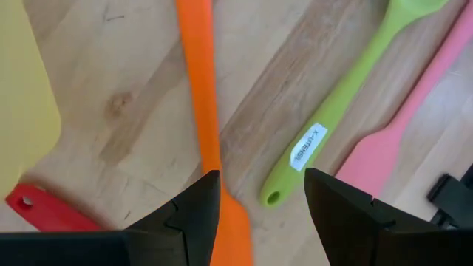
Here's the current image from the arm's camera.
If rows were numbered upward starting from the bottom edge, which of the pink spatula seen at <376, 157> or the green spoon seen at <335, 105> would be in a higher-numbered row? the green spoon
Would rotating the camera to the left push the green spoon seen at <335, 105> further from the centre of view? yes
